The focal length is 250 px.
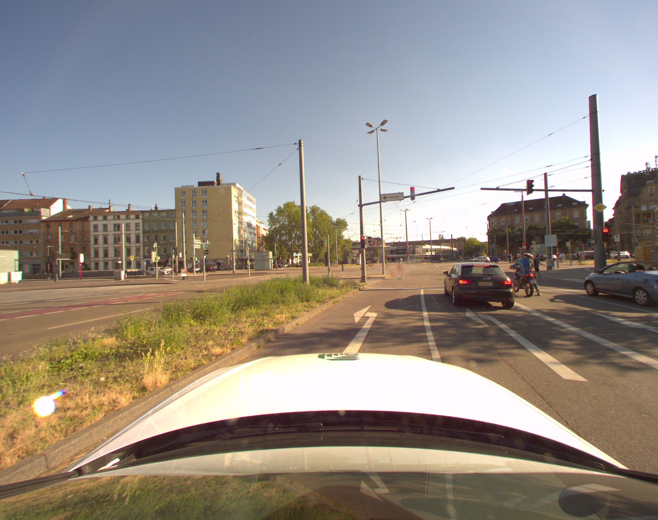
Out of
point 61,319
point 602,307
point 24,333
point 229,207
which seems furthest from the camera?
point 229,207

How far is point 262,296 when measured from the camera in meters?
8.07

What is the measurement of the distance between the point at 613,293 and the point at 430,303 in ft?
22.5

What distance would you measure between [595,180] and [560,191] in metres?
1.83

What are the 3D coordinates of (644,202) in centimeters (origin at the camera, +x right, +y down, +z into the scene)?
(9018, -1611, 6957)

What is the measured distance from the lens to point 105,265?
7045 centimetres

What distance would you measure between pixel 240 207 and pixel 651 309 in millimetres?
76443

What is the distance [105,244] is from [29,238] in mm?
20772

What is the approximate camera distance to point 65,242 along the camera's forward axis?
70.0m

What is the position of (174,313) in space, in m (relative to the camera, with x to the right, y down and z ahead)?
(-3.97, 1.36, 6.61)

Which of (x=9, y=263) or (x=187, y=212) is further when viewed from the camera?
(x=187, y=212)

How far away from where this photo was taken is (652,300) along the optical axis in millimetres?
7458

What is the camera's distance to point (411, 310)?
288 inches

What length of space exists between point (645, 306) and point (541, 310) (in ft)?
11.7

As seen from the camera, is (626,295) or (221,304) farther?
(626,295)

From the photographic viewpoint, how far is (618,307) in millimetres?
7448

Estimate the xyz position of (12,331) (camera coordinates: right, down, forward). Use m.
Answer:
(-8.02, 1.79, 6.60)

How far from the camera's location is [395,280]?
1835 cm

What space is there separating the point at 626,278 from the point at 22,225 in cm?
11241

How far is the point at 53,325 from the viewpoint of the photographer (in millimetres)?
7324

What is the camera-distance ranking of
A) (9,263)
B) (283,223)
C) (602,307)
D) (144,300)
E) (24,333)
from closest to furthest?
1. (24,333)
2. (602,307)
3. (144,300)
4. (9,263)
5. (283,223)

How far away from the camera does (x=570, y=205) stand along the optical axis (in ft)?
246

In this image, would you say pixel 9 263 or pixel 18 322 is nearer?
pixel 18 322
